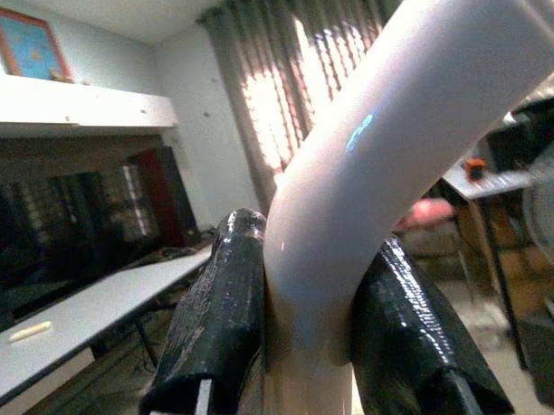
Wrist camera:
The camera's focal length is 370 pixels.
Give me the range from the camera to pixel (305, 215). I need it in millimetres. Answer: ~61 mm
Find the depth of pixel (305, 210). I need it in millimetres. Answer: ~61 mm
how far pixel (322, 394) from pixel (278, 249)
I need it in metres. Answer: ~0.037 m
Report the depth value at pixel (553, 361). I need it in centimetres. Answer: ~95.0 cm
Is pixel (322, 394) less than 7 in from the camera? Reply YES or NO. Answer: YES
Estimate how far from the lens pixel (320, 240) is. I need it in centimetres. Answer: ~6.1 cm
